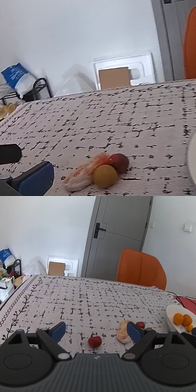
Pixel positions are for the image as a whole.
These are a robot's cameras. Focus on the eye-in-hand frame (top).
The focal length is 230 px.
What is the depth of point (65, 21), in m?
1.695
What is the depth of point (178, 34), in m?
1.580
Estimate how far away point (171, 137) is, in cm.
31.2
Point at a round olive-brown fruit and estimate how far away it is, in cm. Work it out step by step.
Pixel: (105, 176)
Edges: (99, 166), (110, 187)
Span in the image = √((110 − 99)² + (187 − 166)²) = 24 px
Real span ≈ 2.6 cm
Depth = focal length × real span ÷ span in the image = 230 × 2.6 ÷ 24 = 24.9 cm
